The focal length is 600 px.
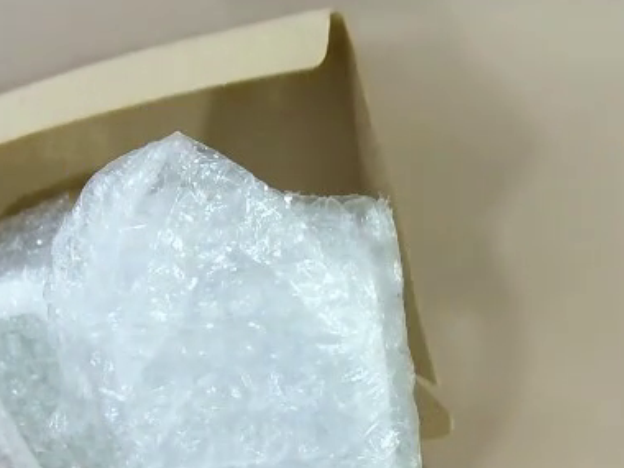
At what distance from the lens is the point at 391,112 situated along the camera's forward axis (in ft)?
0.76

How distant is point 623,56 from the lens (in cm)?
21.6

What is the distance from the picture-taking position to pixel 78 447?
0.20m

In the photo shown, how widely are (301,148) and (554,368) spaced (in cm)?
14.6

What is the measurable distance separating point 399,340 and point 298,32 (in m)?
0.08

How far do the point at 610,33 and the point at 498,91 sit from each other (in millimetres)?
56

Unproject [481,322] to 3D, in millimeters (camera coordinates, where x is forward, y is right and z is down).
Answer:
(246, 73, 37)

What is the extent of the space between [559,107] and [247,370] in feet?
0.60

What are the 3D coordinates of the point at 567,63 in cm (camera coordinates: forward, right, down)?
(22.0, 10.2, -7.0)

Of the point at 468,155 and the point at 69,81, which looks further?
the point at 468,155

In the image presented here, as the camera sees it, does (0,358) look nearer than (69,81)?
No

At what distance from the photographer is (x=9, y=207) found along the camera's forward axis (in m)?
0.25

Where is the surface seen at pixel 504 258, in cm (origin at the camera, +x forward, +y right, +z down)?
(23.9, 8.0, 0.9)

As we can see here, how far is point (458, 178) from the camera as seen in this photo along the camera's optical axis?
0.23 meters

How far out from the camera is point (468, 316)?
246mm

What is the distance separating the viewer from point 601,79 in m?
0.22

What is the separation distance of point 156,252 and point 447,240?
165 mm

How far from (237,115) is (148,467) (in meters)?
0.16

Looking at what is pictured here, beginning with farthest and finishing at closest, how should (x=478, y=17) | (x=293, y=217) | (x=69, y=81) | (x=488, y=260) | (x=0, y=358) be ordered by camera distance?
(x=488, y=260) > (x=478, y=17) > (x=0, y=358) > (x=69, y=81) > (x=293, y=217)

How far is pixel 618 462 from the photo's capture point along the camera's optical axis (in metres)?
0.26

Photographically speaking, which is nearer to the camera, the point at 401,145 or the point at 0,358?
the point at 0,358

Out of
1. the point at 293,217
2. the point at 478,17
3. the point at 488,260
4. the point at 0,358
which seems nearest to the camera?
the point at 293,217

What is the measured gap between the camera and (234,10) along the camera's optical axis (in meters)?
0.23
